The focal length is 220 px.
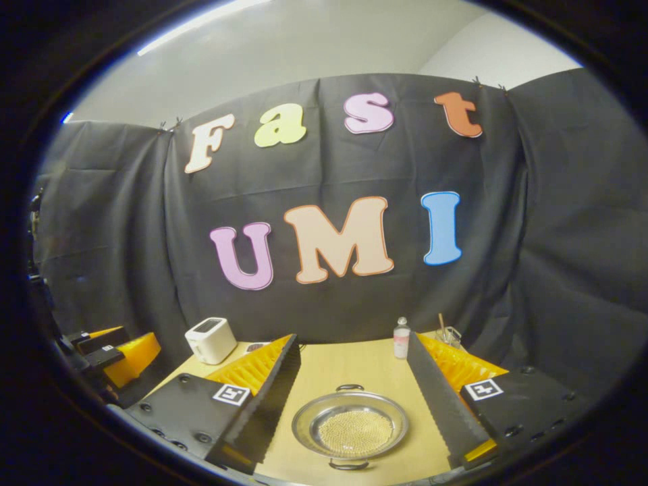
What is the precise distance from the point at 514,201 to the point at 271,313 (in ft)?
4.007

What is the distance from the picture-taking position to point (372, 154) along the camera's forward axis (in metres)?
0.762

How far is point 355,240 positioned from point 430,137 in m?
0.596

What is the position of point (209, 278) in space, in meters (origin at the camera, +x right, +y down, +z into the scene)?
(-0.502, 0.168, 0.843)

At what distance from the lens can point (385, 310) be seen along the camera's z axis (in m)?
0.807

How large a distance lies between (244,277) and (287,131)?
692 millimetres

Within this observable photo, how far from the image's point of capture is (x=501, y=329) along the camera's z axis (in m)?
0.711

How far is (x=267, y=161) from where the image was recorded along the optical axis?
2.594 feet

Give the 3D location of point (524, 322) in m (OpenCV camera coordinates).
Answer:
(0.906, 0.420, 0.607)

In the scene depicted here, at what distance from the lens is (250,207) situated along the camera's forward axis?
802 mm

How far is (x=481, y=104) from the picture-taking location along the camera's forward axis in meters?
0.666

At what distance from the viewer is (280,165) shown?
0.790 meters

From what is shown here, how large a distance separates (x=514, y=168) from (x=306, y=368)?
1.316 m

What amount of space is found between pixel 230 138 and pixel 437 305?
120.3 cm

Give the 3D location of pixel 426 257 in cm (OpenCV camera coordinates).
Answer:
(39.7, 6.3, 77.2)

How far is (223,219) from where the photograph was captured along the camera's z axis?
0.810 meters

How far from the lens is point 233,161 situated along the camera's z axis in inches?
31.23

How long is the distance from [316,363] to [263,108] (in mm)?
1234
